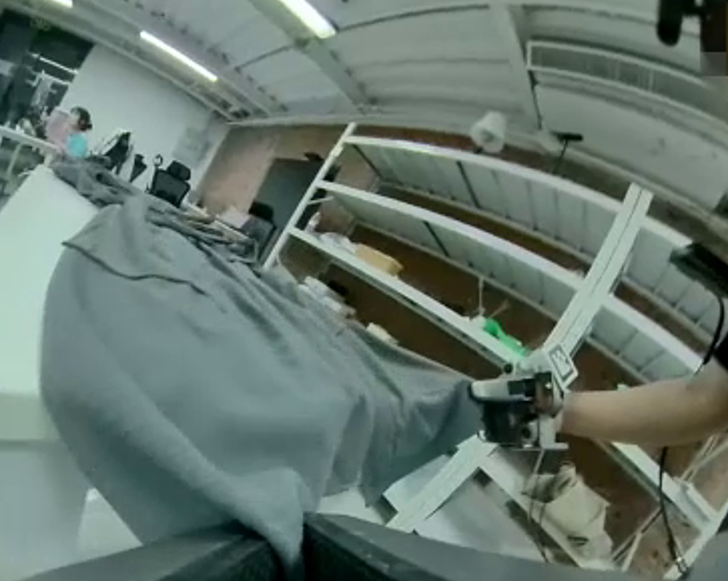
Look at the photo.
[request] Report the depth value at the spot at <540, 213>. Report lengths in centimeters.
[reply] About 183.2 centimeters
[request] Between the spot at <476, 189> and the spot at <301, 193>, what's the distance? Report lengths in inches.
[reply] About 62.8 inches
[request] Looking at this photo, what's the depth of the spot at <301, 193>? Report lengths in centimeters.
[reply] About 294.3 centimeters
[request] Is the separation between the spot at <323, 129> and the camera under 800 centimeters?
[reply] Yes
